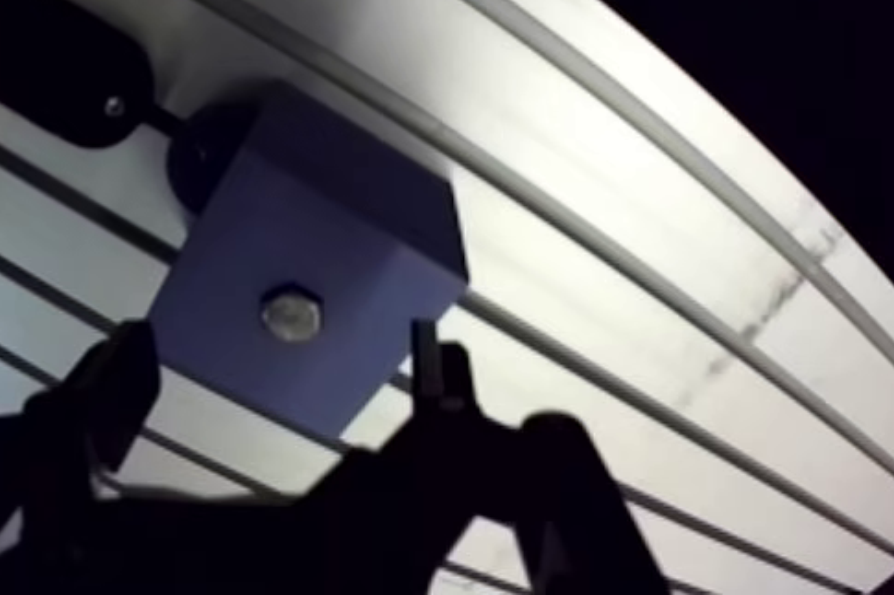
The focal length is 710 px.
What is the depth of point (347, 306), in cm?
20.3
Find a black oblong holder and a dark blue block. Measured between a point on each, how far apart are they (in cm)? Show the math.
Black oblong holder: at (19, 43), depth: about 21.5 cm
Dark blue block: at (329, 216), depth: about 18.9 cm
Difference in the image plane: about 13.4 cm
Depth difference = 21.5 - 18.9 = 2.6 cm
Straight-line distance = sqrt(difference in the image plane^2 + depth difference^2) = sqrt(13.4^2 + 2.6^2) = 13.6 cm
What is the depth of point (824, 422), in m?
0.330
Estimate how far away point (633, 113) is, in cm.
25.3
